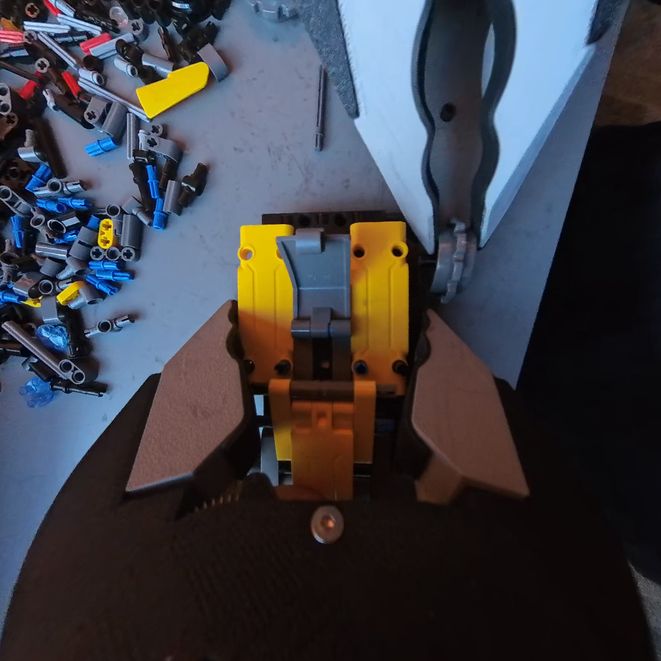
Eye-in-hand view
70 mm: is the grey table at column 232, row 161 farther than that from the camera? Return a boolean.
true
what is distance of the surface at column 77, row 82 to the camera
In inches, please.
About 5.6 in.
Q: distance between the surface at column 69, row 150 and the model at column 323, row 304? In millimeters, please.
They're about 164 mm apart.
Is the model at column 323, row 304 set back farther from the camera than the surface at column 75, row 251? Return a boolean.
false
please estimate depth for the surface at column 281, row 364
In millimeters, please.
I'd say 115 mm.
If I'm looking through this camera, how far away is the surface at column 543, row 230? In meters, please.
0.151 m from the camera.
